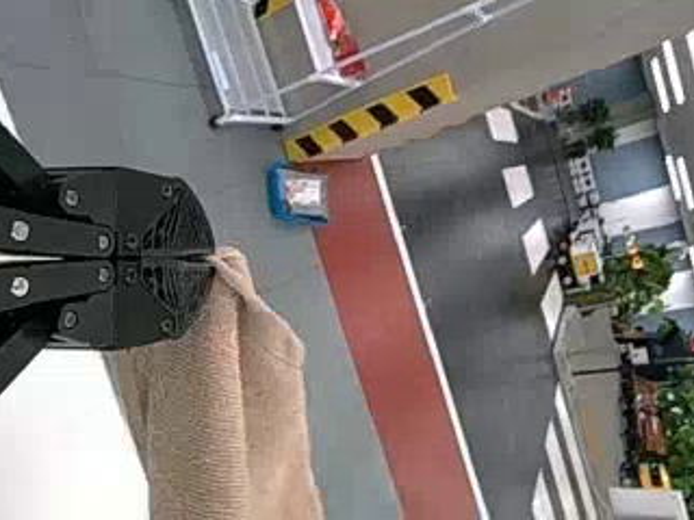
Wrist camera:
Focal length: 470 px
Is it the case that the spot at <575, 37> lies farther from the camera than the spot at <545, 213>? No.
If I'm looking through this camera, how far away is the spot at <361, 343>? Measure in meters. Around 2.32m.
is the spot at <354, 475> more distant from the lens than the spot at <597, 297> No.
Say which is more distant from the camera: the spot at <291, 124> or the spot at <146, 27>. The spot at <291, 124> sits farther back.
